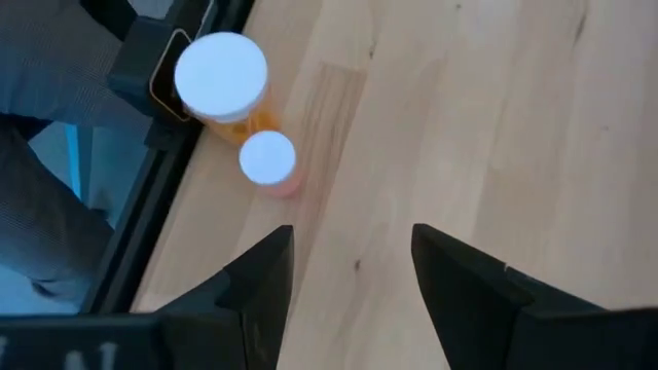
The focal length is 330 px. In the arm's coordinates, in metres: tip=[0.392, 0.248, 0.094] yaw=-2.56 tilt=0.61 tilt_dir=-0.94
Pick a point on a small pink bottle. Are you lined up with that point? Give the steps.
Small pink bottle: pixel (269, 162)
Going straight down, the gripper lands at: (351, 252)
Gap right in the picture ~ -0.040 m
Gap up in the picture ~ 0.039 m
Picture right, in the arm's axes = (cos(yaw), sin(yaw)) = (cos(-2.56), sin(-2.56)) = (-0.836, -0.549)
Picture up, in the arm's axes = (-sin(yaw), cos(yaw)) = (0.549, -0.836)
Move = gap right * picture right + gap up * picture up = -0.040 * (-0.836, -0.549) + 0.039 * (0.549, -0.836) = (0.055, -0.011) m
New position = tip + move = (0.392, 0.248) + (0.055, -0.011) = (0.447, 0.237) m
Length of the move = sqrt(0.055**2 + (-0.011)**2) = 0.056 m
Lined up (within 0.02 m)? 0.056 >= 0.02, so no
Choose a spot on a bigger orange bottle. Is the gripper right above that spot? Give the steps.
Bigger orange bottle: pixel (223, 87)
Going straight down, the gripper lands at: (351, 252)
Gap right in the picture ~ -0.063 m
Gap up in the picture ~ 0.075 m
Picture right, in the arm's axes = (cos(yaw), sin(yaw)) = (cos(-2.56), sin(-2.56)) = (-0.836, -0.549)
Picture up, in the arm's axes = (-sin(yaw), cos(yaw)) = (0.549, -0.836)
Move = gap right * picture right + gap up * picture up = -0.063 * (-0.836, -0.549) + 0.075 * (0.549, -0.836) = (0.094, -0.028) m
New position = tip + move = (0.392, 0.248) + (0.094, -0.028) = (0.486, 0.220) m
Length of the move = sqrt(0.094**2 + (-0.028)**2) = 0.098 m
Lined up (within 0.02 m)? 0.098 >= 0.02, so no
